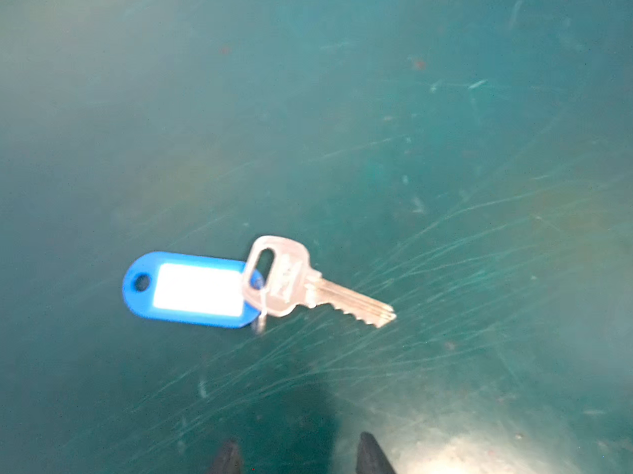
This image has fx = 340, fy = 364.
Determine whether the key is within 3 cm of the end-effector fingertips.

No

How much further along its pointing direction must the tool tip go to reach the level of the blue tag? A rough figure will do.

About 4 cm

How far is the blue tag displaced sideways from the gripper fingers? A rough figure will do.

Left: 4 cm

